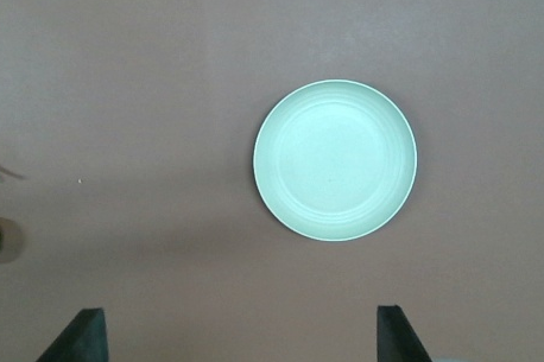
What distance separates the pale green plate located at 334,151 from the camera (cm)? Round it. 64 cm
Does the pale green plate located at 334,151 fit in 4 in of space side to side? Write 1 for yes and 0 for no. 0
